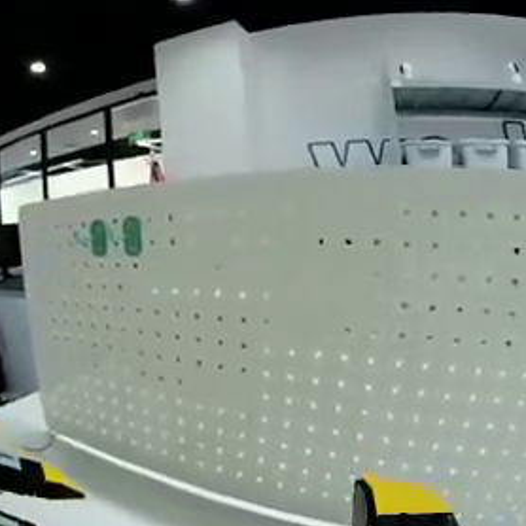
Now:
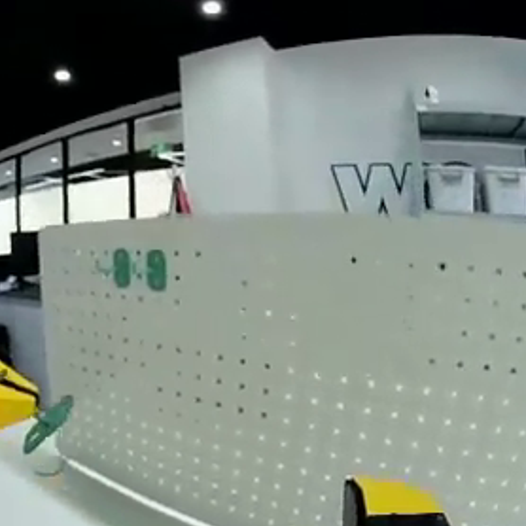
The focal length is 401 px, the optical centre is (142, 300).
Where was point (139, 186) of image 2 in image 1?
[118, 174]
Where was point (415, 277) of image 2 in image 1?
[379, 224]
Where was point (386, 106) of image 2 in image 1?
[362, 84]
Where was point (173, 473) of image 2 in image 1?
[159, 437]
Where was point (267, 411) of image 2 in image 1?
[247, 366]
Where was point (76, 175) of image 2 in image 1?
[55, 166]
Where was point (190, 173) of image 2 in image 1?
[167, 157]
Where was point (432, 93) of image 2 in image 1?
[406, 69]
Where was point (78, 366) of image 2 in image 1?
[61, 337]
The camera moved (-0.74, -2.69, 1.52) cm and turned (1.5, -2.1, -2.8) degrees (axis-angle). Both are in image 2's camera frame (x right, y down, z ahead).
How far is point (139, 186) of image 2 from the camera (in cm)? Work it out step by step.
Same point in image 1: (118, 174)
Lens distortion: small
Without the rotation = (118, 174) rotated by (-1.5, 2.1, 2.8) degrees = (139, 185)
Disparity in y = 185 - 186 = -1 px, too small to triangulate
Depth ~ 403.8 cm
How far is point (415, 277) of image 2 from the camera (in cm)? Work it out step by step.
Same point in image 1: (379, 224)
Lens distortion: too large to triangulate
Depth ~ 26.2 cm
